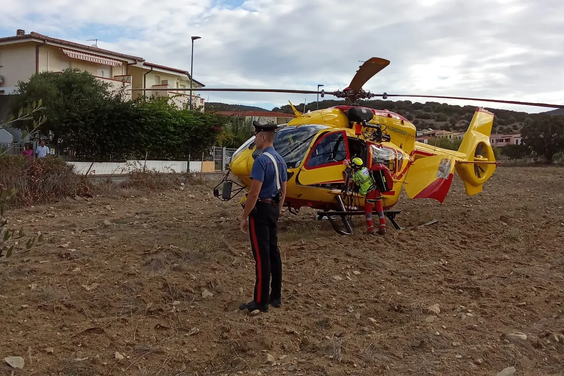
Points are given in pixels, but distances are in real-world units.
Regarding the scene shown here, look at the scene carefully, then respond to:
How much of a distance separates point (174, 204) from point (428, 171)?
21.4ft

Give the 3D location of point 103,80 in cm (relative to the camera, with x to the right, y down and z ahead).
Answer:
(-991, -597, 2603)

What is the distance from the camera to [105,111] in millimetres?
19344

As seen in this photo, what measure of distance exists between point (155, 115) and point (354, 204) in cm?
1507

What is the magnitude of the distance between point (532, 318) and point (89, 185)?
11.3 metres

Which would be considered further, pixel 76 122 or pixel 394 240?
pixel 76 122

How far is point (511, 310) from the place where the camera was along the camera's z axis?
4.98 meters

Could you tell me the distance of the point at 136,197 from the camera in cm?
1341

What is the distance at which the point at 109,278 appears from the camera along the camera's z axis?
19.2ft

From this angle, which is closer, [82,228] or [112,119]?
[82,228]

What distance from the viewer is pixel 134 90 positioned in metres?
9.45

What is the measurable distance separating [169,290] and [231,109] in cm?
7364

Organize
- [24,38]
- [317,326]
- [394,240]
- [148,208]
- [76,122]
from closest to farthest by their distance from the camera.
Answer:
[317,326] < [394,240] < [148,208] < [76,122] < [24,38]

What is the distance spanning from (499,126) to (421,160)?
209 ft

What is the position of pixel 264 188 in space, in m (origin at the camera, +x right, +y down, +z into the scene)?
(-0.18, 0.01, 4.80)

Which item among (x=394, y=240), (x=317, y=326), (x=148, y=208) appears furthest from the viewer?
(x=148, y=208)

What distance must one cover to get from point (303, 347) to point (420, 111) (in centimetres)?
7300

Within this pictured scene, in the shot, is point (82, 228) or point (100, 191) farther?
point (100, 191)

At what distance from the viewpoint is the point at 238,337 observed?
164 inches

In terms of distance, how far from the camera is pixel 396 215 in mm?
11125

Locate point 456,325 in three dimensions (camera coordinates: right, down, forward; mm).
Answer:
(1674, 1319, 4480)

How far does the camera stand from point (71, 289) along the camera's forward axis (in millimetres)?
5441

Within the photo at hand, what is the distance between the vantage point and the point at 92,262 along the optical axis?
6520 mm
